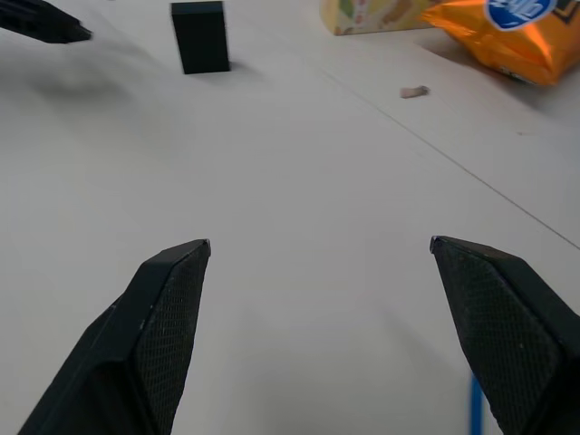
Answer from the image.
<question>What's the distance from my viewpoint to the point at (442, 158), in cm? Digits only.</question>
<answer>28.2</answer>
<question>Where along the depth axis is the point at (158, 340), counting from the camera, in cm? Digits only.</question>
<answer>6.5</answer>
<question>Tell me the distance between the camera and the point at (533, 112). Measure in cm. Digits only.</question>
<answer>33.2</answer>
<question>Which has more distance from the camera: the point at (303, 68) or the point at (446, 152)?</question>
<answer>point at (303, 68)</answer>
<question>Depth estimate for the point at (32, 21), please. Measure in cm. Digits only.</question>
<answer>26.1</answer>
<question>If you measured straight from the point at (442, 158) to the point at (158, 340) with a ruler, what would you get, in cm? Digits only.</question>
<answer>27.2</answer>
<question>Say the depth of the point at (532, 43). Measure in cm. Digits only.</question>
<answer>31.2</answer>
